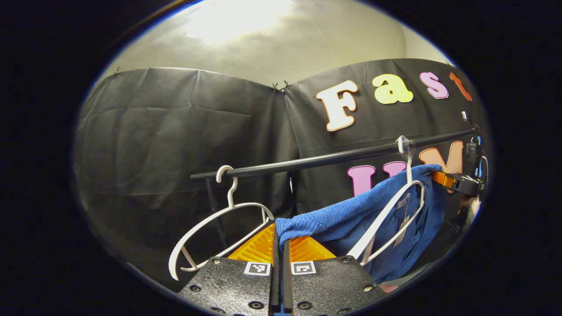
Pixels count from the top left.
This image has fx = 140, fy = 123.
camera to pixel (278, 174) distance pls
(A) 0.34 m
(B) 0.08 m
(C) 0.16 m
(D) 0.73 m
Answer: (D)
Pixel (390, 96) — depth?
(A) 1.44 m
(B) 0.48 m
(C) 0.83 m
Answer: (B)
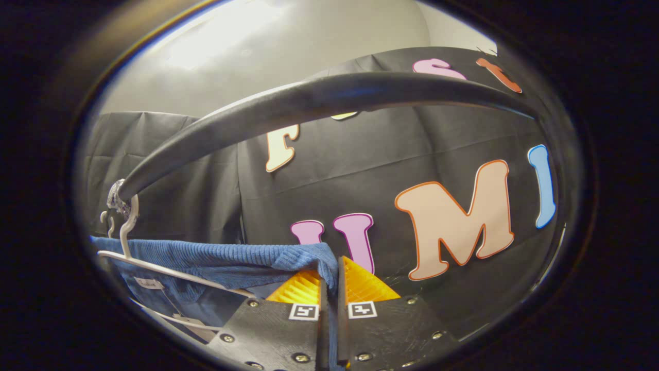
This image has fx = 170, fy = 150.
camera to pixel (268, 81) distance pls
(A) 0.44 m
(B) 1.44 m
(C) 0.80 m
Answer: (C)
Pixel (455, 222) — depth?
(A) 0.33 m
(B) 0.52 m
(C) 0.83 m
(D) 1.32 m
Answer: (A)
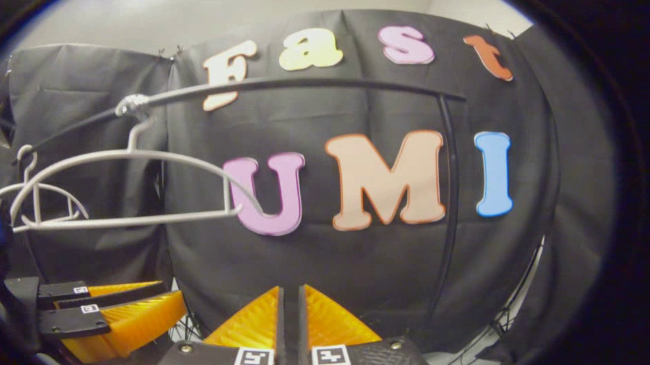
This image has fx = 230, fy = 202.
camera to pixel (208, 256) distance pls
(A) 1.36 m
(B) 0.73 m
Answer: (B)
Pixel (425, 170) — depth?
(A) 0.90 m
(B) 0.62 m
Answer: (B)
